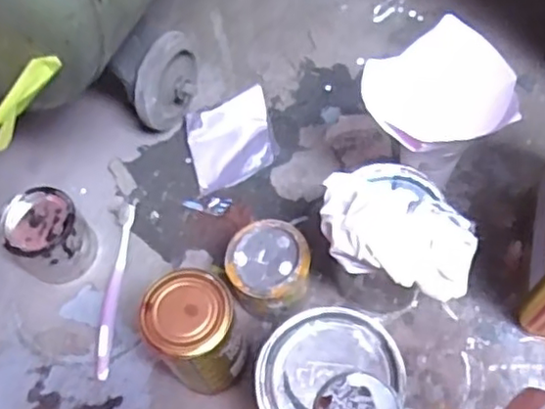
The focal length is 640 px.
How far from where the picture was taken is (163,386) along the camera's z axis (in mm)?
604

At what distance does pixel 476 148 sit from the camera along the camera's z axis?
27.31 inches

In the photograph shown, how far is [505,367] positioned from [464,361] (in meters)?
0.037

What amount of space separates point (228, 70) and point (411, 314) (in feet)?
1.207

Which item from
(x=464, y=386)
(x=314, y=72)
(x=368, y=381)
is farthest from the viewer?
(x=314, y=72)

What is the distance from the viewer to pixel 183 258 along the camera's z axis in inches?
26.28

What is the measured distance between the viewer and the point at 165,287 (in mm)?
506

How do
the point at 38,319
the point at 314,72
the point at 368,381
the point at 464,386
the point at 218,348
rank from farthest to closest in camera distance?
the point at 314,72
the point at 38,319
the point at 464,386
the point at 218,348
the point at 368,381

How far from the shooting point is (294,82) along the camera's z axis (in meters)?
0.762

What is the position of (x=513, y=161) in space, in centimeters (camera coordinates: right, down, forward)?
(25.9, -4.6, 68.6)

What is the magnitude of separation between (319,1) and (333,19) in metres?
0.036

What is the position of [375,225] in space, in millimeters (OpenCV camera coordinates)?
(79, 16, 494)

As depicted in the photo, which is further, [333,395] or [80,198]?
[80,198]

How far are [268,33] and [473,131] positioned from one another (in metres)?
0.358

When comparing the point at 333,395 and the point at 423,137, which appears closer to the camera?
the point at 333,395

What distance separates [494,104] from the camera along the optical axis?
21.25 inches

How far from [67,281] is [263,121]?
0.891ft

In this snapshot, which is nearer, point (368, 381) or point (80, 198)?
point (368, 381)

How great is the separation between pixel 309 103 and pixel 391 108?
0.667 feet

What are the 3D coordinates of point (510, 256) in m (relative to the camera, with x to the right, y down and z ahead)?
(0.235, 0.052, 0.631)

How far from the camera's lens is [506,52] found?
76.0 centimetres

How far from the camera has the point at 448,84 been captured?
55.9 cm

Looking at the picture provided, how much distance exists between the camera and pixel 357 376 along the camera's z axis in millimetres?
447
